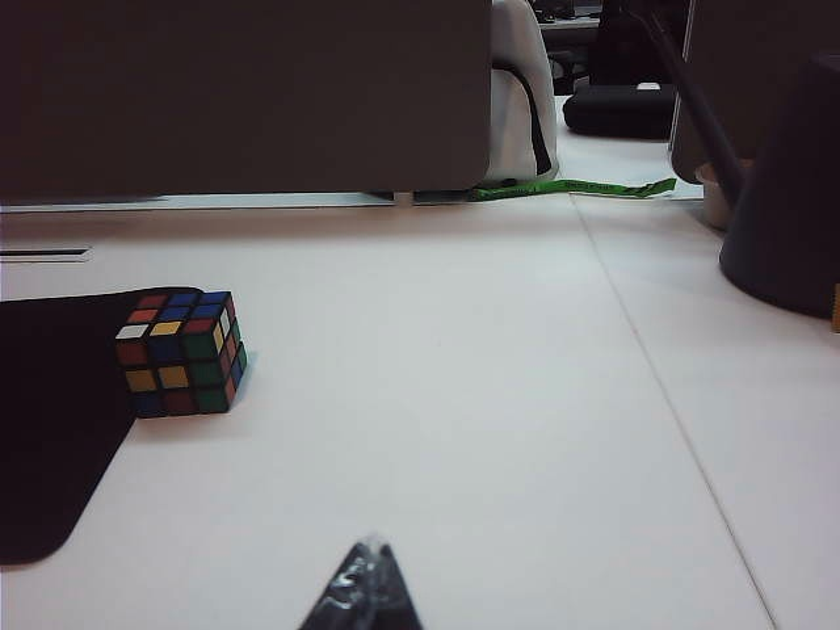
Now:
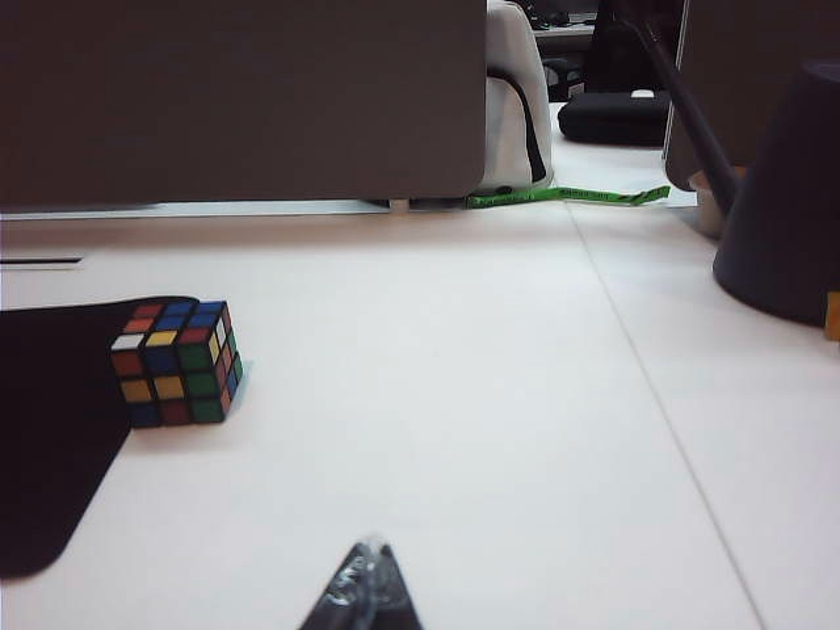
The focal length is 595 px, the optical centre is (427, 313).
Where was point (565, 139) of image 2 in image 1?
[570, 132]
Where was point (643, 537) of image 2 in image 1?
[649, 528]
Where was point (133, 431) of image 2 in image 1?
[137, 420]
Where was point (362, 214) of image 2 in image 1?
[367, 206]
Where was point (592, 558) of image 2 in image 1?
[597, 548]
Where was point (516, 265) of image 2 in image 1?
[521, 257]
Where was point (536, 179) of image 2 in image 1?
[541, 171]
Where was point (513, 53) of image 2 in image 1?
[519, 44]
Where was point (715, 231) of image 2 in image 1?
[722, 223]
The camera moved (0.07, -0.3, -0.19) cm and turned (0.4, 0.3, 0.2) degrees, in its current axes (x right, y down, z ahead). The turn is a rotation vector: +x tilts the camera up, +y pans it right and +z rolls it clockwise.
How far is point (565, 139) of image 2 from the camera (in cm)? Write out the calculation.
In image 1: (570, 132)
Lens distortion: small
With the camera's turn undone = (570, 132) rotated by (-0.4, -0.3, -0.2) degrees = (566, 136)
Shift in y = 136 - 139 = -3 px, too small to triangulate
Depth by eye ≈ 102.5 cm
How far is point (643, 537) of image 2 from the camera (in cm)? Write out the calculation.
In image 1: (649, 528)
Lens distortion: small
With the camera's turn undone = (649, 528) rotated by (-0.4, -0.3, -0.2) degrees = (647, 532)
Shift in y = 532 - 537 = -5 px, too small to triangulate
Depth by eye ≈ 28.9 cm
